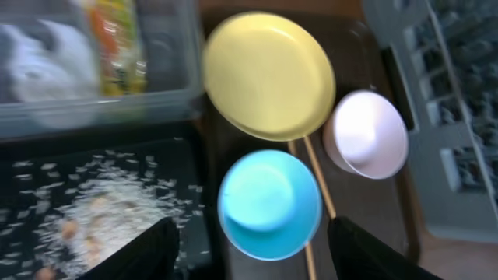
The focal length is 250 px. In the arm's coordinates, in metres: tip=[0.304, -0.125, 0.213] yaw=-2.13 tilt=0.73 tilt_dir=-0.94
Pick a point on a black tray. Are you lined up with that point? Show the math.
Black tray: pixel (32, 158)
Spot straight below the gripper: (191, 206)
Offset right in the picture ≈ -0.166 m
Offset up in the picture ≈ 0.047 m
Picture right, in the arm's axes = (cos(yaw), sin(yaw)) = (cos(-2.13), sin(-2.13)) = (-0.531, -0.848)
Picture up, in the arm's axes = (-sin(yaw), cos(yaw)) = (0.848, -0.531)
Move = offset right × picture right + offset up × picture up = -0.166 × (-0.531, -0.848) + 0.047 × (0.848, -0.531) = (0.128, 0.116) m
Goal = tip + move = (0.304, -0.125) + (0.128, 0.116) = (0.432, -0.009) m
Length of the move = √(0.128² + 0.116²) = 0.173 m
Lined up (within 0.02 m)? 0.173 ≥ 0.02, so no
